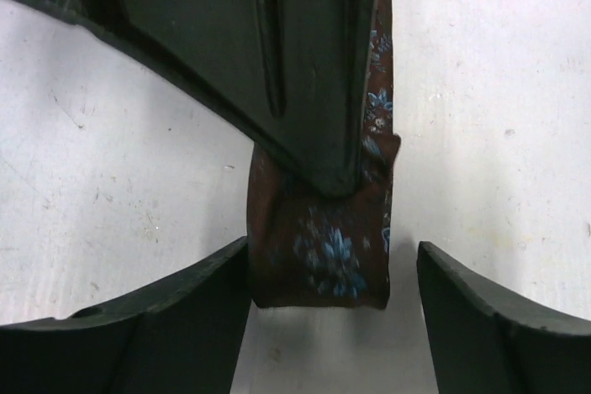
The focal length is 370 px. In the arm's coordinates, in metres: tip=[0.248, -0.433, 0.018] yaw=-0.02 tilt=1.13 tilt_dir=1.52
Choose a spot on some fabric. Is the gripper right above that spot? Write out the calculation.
Fabric: pixel (319, 239)
Where the gripper would land: (335, 247)
Gap right in the picture ≈ -0.006 m
Gap up in the picture ≈ -0.003 m
Picture right, in the arm's axes = (cos(yaw), sin(yaw)) = (cos(-0.02), sin(-0.02)) = (1.000, -0.020)
Picture up, in the arm's axes = (-sin(yaw), cos(yaw)) = (0.020, 1.000)
Move = gap right × picture right + gap up × picture up = -0.006 × (1.000, -0.020) + (-0.003) × (0.020, 1.000) = (-0.006, -0.003) m
New position = tip + move = (0.248, -0.433) + (-0.006, -0.003) = (0.242, -0.436) m
Distance to move = √((-0.006)² + (-0.003)²) = 0.007 m
Lined up (within 0.02 m)? 0.007 < 0.02, so yes
